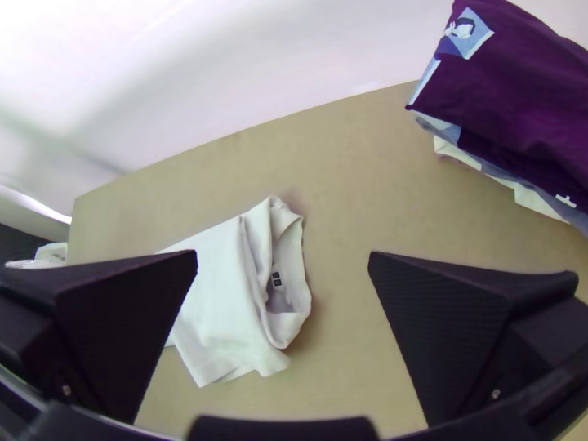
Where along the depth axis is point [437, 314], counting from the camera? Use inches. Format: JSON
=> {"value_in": 2.6}
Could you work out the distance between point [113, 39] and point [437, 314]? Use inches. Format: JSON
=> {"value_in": 18.8}
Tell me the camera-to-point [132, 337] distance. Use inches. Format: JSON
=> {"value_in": 2.5}
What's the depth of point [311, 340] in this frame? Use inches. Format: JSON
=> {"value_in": 12.2}
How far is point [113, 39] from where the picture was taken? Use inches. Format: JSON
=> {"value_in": 11.4}
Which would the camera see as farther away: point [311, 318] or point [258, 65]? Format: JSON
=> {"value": "point [258, 65]"}
